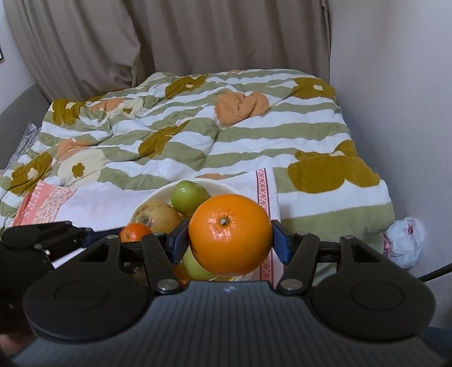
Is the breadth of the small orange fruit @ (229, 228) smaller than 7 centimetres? yes
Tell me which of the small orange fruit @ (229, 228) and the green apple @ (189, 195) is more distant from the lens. the green apple
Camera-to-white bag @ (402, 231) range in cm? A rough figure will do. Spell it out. forty-six centimetres
